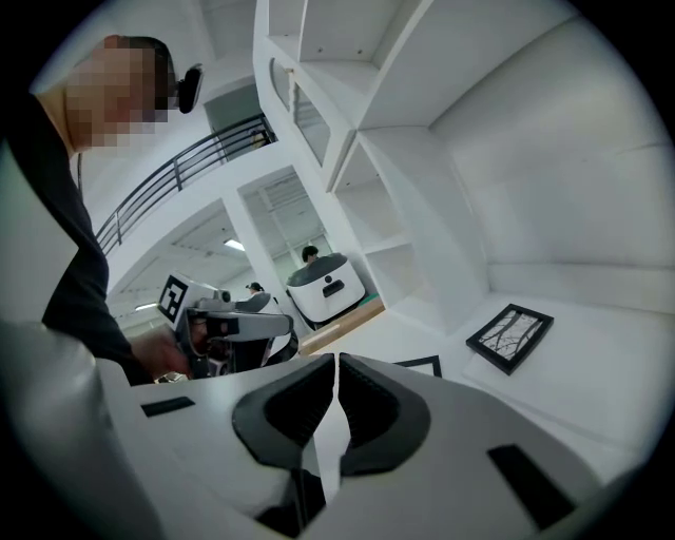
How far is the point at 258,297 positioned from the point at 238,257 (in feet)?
10.675

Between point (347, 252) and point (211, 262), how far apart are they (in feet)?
12.046

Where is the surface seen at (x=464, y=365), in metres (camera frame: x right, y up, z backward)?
(0.246, -0.176, -0.234)

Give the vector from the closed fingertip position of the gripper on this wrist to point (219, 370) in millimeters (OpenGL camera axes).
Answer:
(-150, -76, -58)

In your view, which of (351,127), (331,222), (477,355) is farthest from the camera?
(331,222)

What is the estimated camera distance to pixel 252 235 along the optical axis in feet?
5.687

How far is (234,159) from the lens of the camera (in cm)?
164.5

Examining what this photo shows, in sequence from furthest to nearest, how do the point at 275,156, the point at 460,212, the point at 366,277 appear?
the point at 275,156 → the point at 366,277 → the point at 460,212

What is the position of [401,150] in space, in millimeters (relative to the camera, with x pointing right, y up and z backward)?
(140, 272, -282)

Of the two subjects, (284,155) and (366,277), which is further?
(284,155)

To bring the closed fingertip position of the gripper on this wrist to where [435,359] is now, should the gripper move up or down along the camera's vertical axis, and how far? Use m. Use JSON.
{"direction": "down", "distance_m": 0.126}

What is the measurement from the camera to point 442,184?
31.1cm

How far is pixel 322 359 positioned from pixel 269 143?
9.679 feet

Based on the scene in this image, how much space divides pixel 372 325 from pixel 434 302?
0.921 ft

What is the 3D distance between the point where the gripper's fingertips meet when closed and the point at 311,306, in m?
1.033

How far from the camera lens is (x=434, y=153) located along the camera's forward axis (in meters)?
0.305

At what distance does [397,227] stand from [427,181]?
11.34 inches

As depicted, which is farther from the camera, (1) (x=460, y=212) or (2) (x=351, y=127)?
(1) (x=460, y=212)

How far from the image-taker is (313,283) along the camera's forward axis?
109.6cm

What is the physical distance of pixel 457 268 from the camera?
1.069 ft

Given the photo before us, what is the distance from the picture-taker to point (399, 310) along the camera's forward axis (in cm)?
54.3

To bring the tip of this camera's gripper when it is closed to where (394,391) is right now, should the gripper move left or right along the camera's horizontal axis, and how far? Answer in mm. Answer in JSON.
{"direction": "right", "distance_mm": 33}

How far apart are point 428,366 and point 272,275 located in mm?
1783

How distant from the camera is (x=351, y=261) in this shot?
1.545 meters

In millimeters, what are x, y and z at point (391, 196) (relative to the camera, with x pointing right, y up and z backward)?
(108, 155, -290)

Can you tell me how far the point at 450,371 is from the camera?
0.788 ft

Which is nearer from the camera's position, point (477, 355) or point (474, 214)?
point (477, 355)
